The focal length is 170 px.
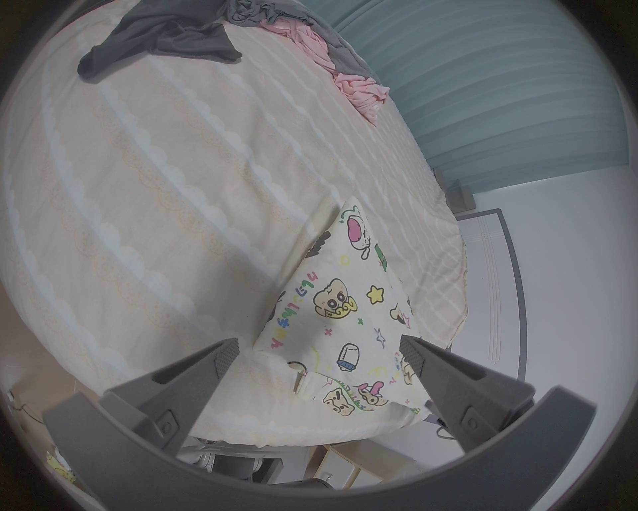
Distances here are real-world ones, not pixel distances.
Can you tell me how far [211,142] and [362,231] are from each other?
0.202 meters

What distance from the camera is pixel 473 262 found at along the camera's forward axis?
3.018 ft

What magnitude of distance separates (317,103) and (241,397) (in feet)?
1.543

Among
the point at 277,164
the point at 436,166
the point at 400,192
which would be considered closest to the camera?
the point at 277,164

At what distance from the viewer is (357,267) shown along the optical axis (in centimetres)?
20.0

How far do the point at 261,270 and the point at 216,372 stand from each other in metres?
0.112

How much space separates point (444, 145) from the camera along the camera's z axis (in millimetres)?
1043

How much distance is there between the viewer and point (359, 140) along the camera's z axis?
354 millimetres

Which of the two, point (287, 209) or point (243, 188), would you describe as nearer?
point (243, 188)

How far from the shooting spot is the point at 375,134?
430 mm

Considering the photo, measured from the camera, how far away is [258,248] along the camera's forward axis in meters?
0.170

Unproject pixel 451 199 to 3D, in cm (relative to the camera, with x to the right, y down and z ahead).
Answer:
(118.8, -49.3, 125.0)

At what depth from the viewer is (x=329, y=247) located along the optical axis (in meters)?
0.191

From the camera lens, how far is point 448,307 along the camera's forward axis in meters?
0.569

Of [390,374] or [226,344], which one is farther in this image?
[390,374]

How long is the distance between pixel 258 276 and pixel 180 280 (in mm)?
72

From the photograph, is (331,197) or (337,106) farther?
(337,106)

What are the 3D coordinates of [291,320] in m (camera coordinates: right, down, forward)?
(-0.025, 0.060, 0.154)

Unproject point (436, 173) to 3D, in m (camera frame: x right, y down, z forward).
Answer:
(1.056, -0.729, 1.258)

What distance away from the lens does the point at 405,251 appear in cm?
42.0

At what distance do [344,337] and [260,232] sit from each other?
0.455 feet

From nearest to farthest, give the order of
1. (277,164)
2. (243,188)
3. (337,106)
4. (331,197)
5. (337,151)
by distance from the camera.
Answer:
(243,188), (277,164), (331,197), (337,151), (337,106)

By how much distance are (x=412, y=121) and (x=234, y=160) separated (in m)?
1.493
